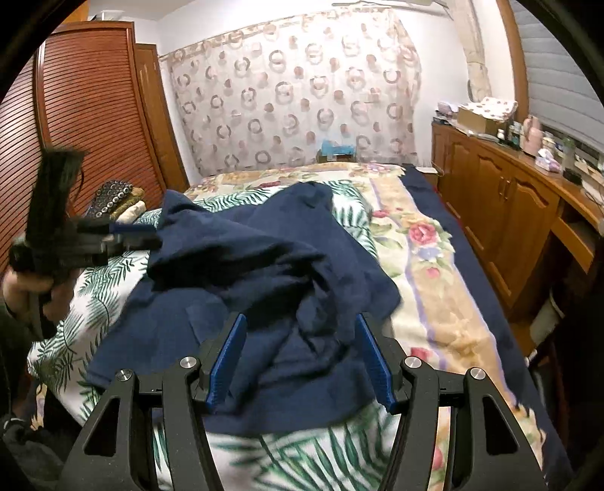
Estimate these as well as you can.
### Tell me the distance between the camera and the spot at pixel [470, 121]. Tell me briefly.
Around 103.9 centimetres.

### Report the depth value at the spot at pixel [361, 72]. Tell me briefly.
It's roughly 140.3 centimetres from the lens.

### ok so the spot at pixel [295, 106] and the spot at pixel [505, 255], which one is further away from the camera in this shot
Tell me briefly.
The spot at pixel [295, 106] is the farther one.

### Are the camera and the spot at pixel [486, 274] less than 200 centimetres apart? (Y/N)
Y

